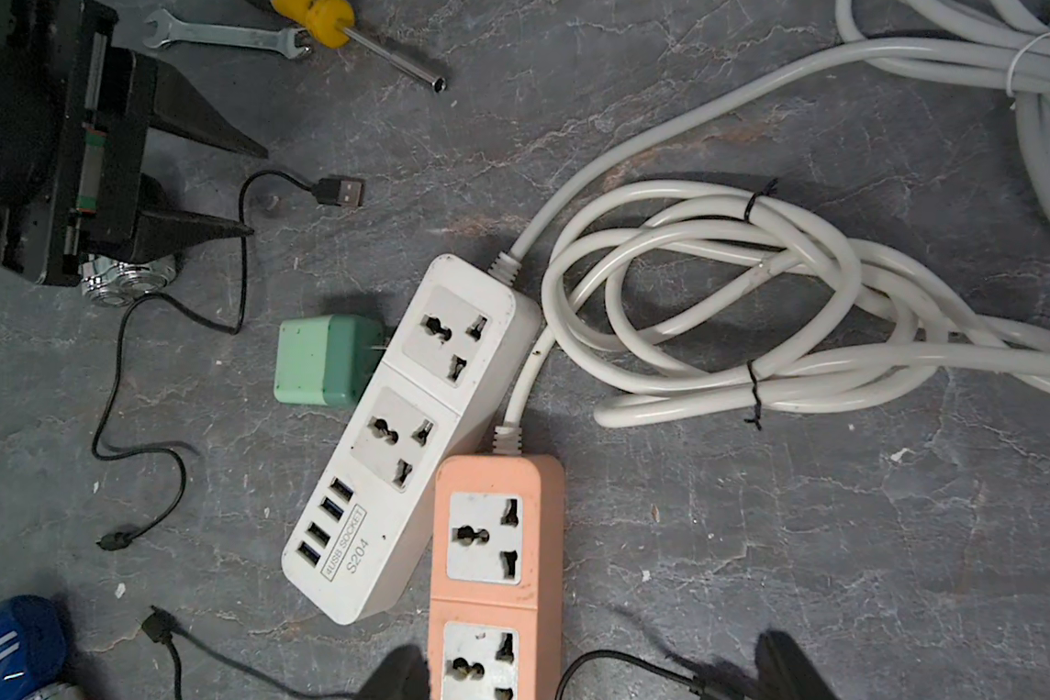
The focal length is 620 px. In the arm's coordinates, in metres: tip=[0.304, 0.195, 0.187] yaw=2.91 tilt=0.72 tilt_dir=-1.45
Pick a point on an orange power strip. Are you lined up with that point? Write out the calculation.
Orange power strip: pixel (496, 577)
Going straight down, the gripper lands at: (707, 563)
Gap right in the image: about -0.083 m
Gap up in the image: about -0.005 m
Image right, in the arm's axes = (cos(yaw), sin(yaw)) = (cos(2.91), sin(2.91)) = (-0.973, 0.230)
Image up, in the arm's axes = (-sin(yaw), cos(yaw)) = (-0.230, -0.973)
Move = gap right * image right + gap up * image up = -0.083 * (-0.973, 0.230) + (-0.005) * (-0.230, -0.973) = (0.082, -0.014) m
New position = tip + move = (0.304, 0.195) + (0.082, -0.014) = (0.386, 0.181) m
Length of the move = sqrt(0.082^2 + (-0.014)^2) = 0.083 m
Lined up (within 0.02 m)? 0.083 >= 0.02, so no
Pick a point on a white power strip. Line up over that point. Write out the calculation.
White power strip: pixel (406, 424)
Going straight down, the gripper lands at: (707, 563)
Gap right in the image: about -0.129 m
Gap up in the image: about 0.054 m
Image right, in the arm's axes = (cos(yaw), sin(yaw)) = (cos(2.91), sin(2.91)) = (-0.973, 0.230)
Image up, in the arm's axes = (-sin(yaw), cos(yaw)) = (-0.230, -0.973)
Move = gap right * image right + gap up * image up = -0.129 * (-0.973, 0.230) + 0.054 * (-0.230, -0.973) = (0.113, -0.082) m
New position = tip + move = (0.304, 0.195) + (0.113, -0.082) = (0.417, 0.113) m
Length of the move = sqrt(0.113^2 + (-0.082)^2) = 0.140 m
Lined up to begin with (within 0.02 m)? 0.140 >= 0.02, so no
